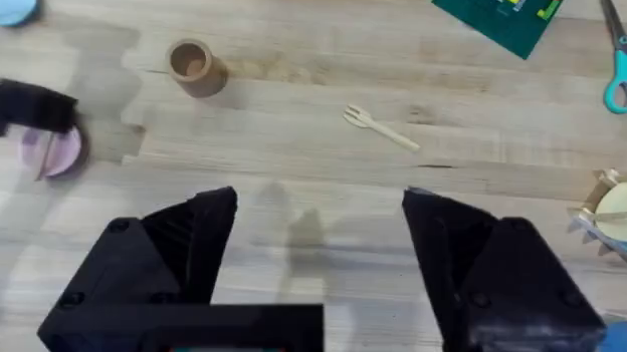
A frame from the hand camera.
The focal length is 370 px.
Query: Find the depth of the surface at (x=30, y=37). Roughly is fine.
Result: approximately 0.51 m
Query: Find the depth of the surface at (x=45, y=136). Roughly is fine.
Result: approximately 0.49 m
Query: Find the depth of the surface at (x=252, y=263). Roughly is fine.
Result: approximately 0.47 m
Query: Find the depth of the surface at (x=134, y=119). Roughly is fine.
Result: approximately 0.50 m
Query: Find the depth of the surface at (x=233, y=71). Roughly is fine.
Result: approximately 0.51 m
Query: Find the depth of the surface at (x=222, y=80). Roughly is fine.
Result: approximately 0.50 m
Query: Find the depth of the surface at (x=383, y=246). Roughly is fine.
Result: approximately 0.48 m
